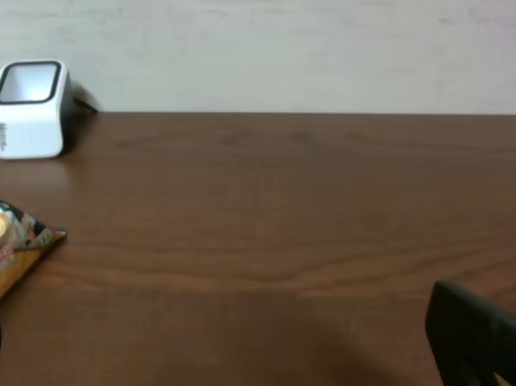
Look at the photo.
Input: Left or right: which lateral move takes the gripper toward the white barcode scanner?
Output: left
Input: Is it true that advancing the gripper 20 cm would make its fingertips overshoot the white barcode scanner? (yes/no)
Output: no
